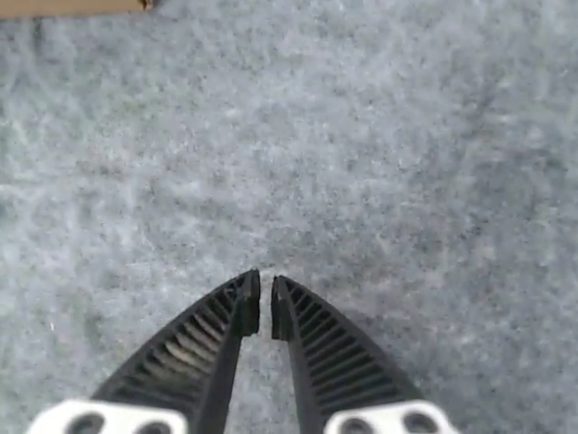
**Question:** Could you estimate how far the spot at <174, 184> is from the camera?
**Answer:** Measured from the camera, the spot at <174, 184> is 14.5 cm away.

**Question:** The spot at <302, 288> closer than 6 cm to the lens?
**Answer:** No.

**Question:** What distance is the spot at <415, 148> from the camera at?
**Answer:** The spot at <415, 148> lies at roughly 14.3 cm from the camera.

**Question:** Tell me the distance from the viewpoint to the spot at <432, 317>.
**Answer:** From where the picture was taken, the spot at <432, 317> is about 13.6 cm away.

